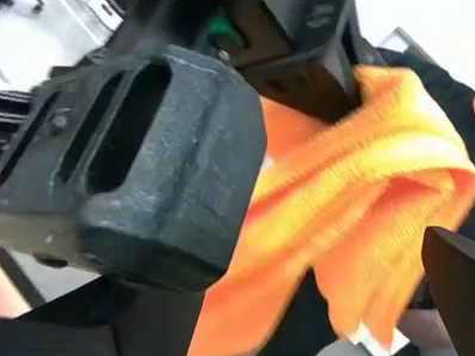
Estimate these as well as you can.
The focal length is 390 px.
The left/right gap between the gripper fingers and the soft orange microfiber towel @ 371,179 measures 0.6 in to the right.
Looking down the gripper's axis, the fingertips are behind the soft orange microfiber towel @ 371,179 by 0.8 in.
